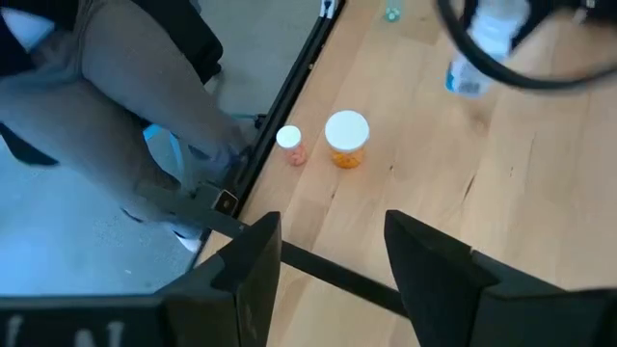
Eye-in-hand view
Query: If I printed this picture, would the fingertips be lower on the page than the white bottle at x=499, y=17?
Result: Yes.
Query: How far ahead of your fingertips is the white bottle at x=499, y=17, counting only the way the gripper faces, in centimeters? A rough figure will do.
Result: 17 cm.
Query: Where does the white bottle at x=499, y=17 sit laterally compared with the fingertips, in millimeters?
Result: From here, 138 mm to the right.
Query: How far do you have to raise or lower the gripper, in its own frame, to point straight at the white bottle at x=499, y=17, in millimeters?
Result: It's 84 mm up in the gripper's frame.
